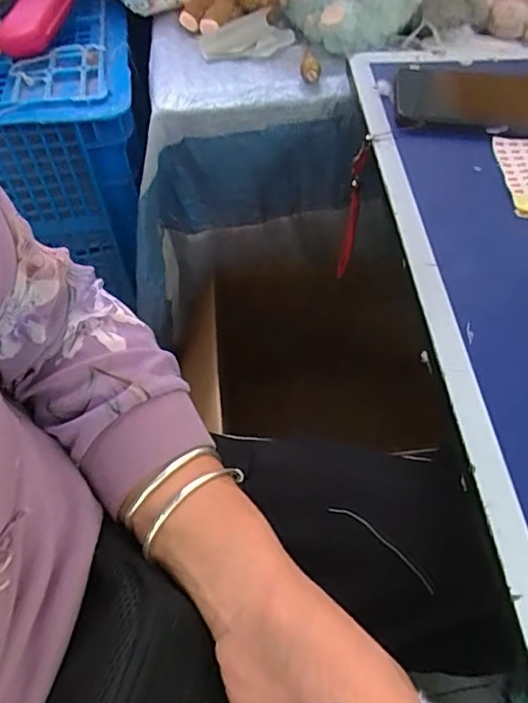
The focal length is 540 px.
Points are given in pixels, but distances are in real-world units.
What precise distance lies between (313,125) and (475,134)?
6.80 inches

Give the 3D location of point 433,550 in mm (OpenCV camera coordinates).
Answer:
(116, 135, 368)

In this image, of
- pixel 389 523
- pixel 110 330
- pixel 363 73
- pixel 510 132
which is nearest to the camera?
pixel 110 330

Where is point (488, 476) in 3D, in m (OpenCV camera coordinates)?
(0.121, 0.068, 0.290)

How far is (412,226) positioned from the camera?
385mm

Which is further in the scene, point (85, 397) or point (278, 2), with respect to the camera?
point (278, 2)

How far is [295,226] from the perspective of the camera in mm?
665

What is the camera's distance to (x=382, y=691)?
0.21 m

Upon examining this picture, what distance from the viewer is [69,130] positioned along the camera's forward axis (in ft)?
1.80

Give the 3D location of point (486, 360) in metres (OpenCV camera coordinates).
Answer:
(0.197, 0.008, 0.473)

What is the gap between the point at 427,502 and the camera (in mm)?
378

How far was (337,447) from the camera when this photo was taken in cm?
43.4

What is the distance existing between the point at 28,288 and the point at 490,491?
273 millimetres

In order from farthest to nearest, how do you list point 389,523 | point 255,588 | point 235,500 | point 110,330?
1. point 389,523
2. point 110,330
3. point 235,500
4. point 255,588

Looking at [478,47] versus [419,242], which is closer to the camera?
[419,242]

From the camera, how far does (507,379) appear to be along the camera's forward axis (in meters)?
0.48

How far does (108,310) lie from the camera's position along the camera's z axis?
351mm

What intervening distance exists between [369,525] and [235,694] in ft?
0.49

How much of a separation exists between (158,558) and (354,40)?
52.7 centimetres

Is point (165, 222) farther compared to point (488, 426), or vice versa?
point (165, 222)

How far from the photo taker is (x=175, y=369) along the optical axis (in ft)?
1.16

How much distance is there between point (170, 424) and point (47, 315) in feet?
0.31

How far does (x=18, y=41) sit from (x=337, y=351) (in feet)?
1.84
